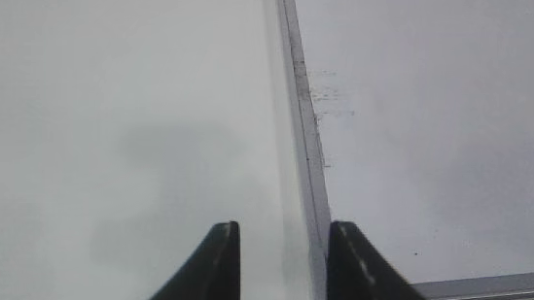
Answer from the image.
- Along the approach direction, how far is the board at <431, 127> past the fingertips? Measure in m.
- 0.257 m
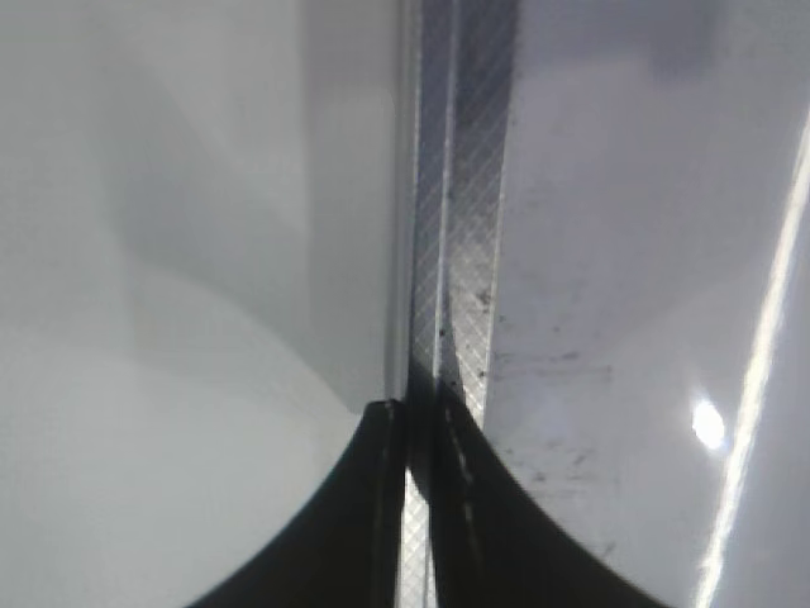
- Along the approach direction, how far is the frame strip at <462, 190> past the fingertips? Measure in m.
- 0.007 m
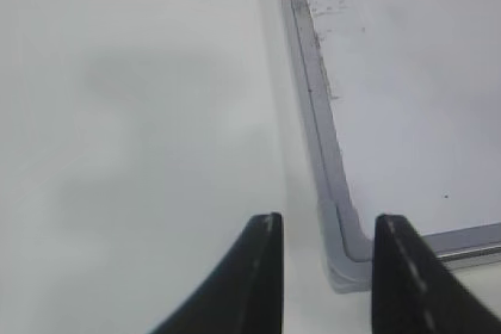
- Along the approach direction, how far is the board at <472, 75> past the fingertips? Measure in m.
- 0.243 m
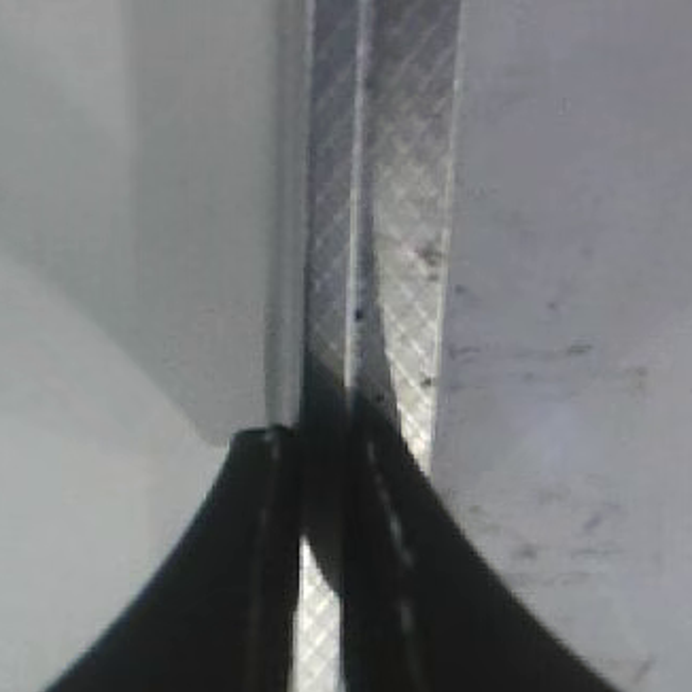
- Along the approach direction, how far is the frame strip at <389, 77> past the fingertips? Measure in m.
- 0.006 m
